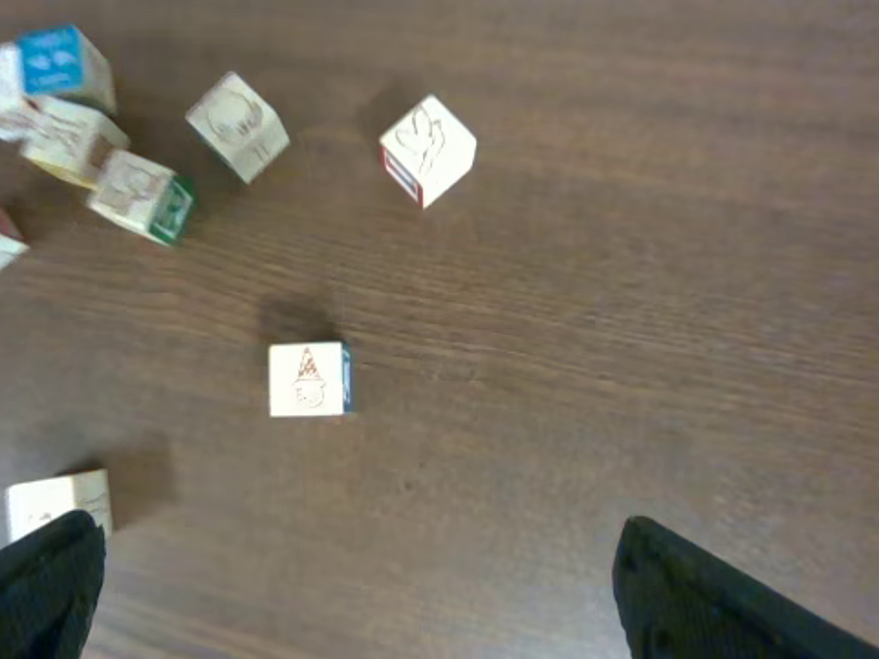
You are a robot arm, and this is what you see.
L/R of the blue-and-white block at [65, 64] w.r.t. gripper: Left.
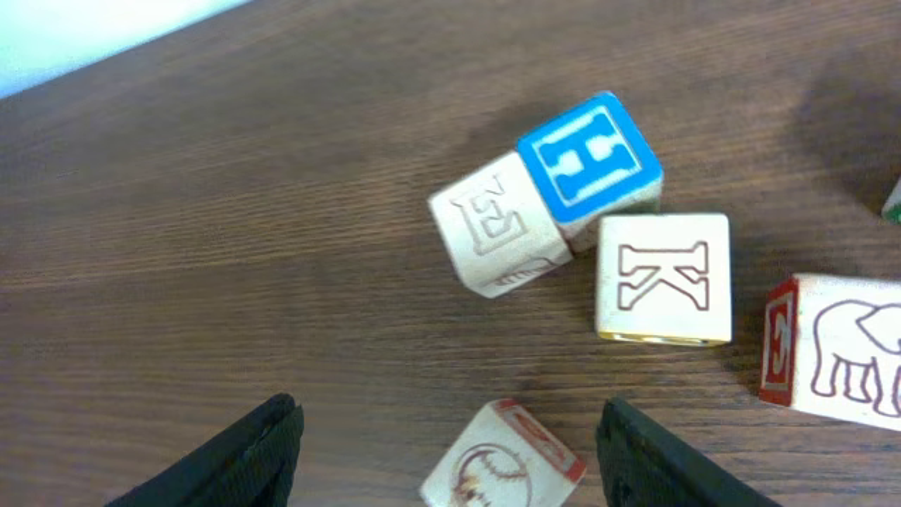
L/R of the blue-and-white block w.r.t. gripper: Right.
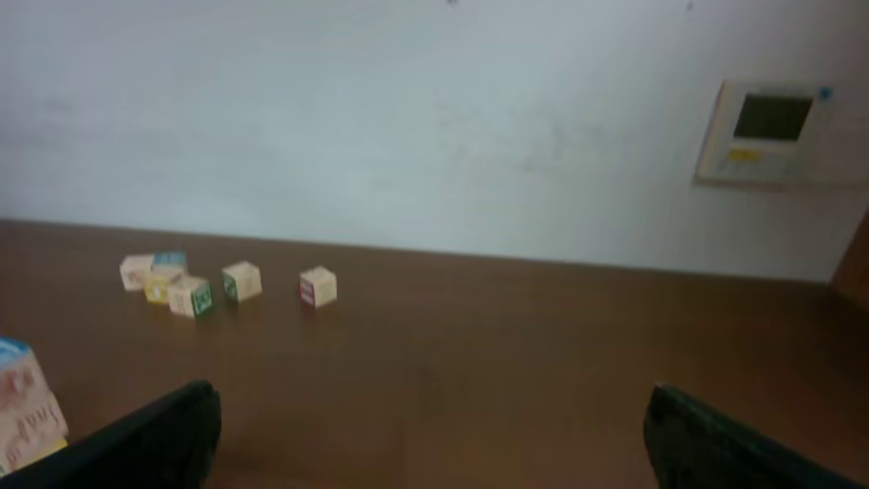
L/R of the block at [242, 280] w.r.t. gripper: Left.
